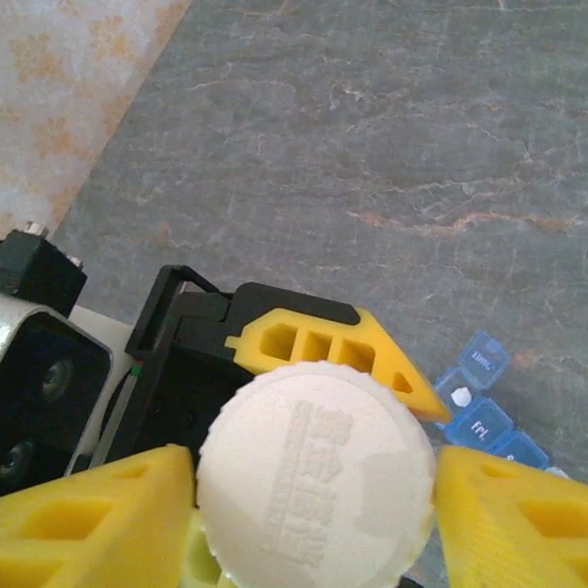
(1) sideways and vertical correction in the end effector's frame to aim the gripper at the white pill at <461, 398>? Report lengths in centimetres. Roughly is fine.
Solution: right: 10 cm / down: 14 cm
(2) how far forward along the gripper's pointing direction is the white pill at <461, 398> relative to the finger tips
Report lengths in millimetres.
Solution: 201 mm
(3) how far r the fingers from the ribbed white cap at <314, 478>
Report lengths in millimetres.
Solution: 15 mm
